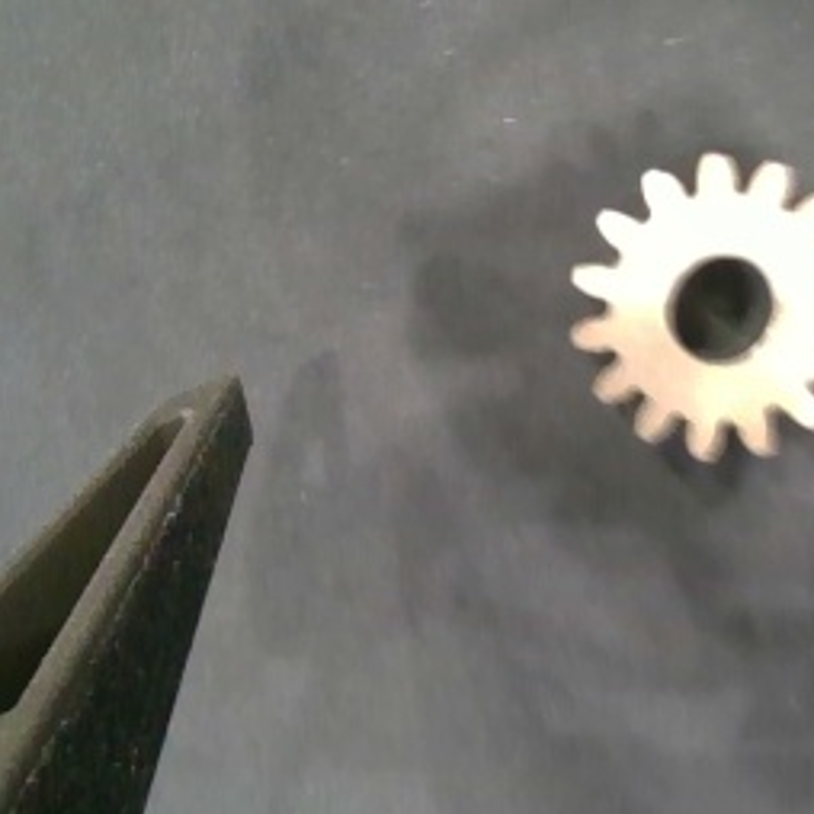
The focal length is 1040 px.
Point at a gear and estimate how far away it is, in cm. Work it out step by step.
Location: (722, 325)
Endpoints: (627, 215), (813, 387)
Apparent span = √((813 − 627)² + (387 − 215)²) = 253 px
Real span ≈ 3.5 cm
Depth = focal length × real span ÷ apparent span = 1040 × 3.5 ÷ 253 = 14.4 cm
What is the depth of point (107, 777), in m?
0.09
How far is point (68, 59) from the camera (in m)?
0.16
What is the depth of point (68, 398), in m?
0.17
